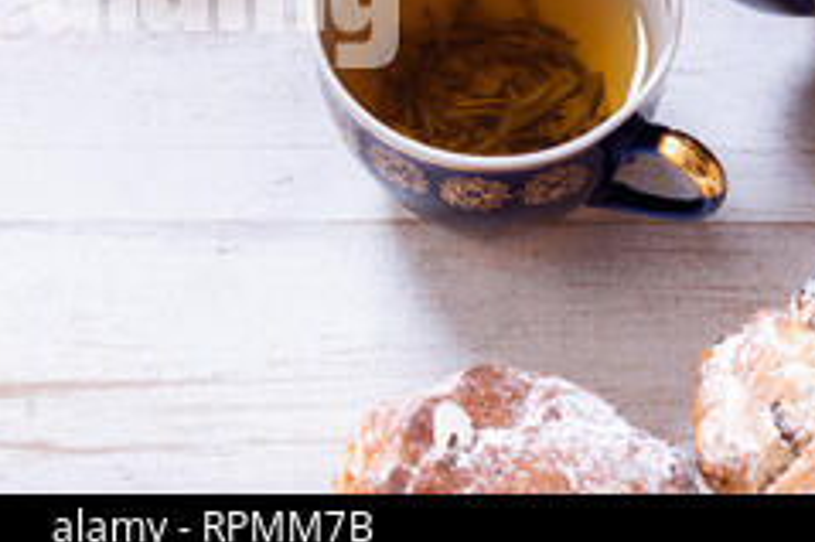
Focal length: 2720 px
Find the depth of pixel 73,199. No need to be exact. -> About 0.72 m.
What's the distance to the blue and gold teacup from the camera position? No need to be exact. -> About 0.64 m.
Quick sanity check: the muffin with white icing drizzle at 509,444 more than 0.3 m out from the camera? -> Yes.
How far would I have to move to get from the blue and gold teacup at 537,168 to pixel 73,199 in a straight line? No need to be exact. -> About 0.14 m.
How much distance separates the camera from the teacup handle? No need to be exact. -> About 0.65 m.
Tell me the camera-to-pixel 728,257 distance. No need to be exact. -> About 0.71 m.
